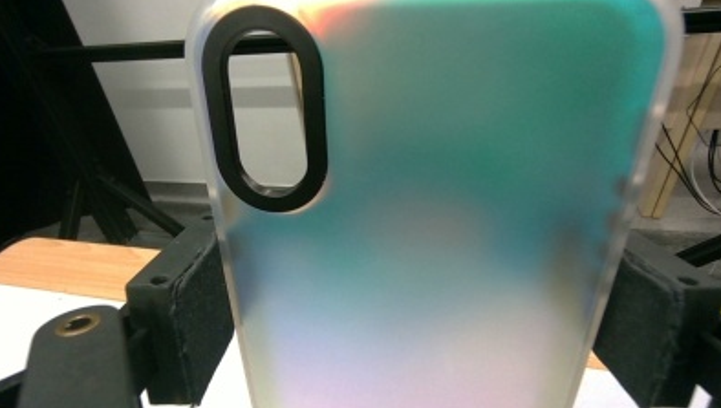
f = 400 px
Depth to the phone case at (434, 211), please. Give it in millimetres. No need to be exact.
66 millimetres
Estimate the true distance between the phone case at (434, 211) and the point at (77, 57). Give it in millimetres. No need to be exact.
1410 millimetres
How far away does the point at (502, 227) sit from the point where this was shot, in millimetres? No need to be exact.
67 millimetres
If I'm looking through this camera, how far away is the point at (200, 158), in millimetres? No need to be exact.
1611 millimetres
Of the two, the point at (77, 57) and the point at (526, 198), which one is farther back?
The point at (77, 57)
